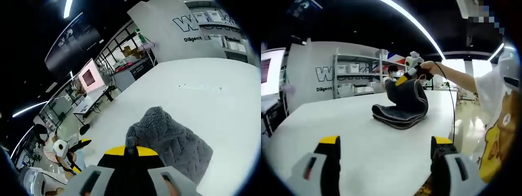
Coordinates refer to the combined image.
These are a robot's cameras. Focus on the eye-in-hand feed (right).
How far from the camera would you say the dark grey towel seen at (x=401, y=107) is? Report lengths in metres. Approx. 0.357 metres.
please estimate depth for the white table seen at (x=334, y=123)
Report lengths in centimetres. Approx. 29.2 centimetres.
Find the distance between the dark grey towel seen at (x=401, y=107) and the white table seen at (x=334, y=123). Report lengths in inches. Approx. 11.6 inches.
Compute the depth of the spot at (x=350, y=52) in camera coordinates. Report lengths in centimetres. Approx. 254.7 centimetres.
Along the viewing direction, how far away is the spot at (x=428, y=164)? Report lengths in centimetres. Approx. 10.7 centimetres.
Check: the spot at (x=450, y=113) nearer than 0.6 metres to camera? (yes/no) Yes.
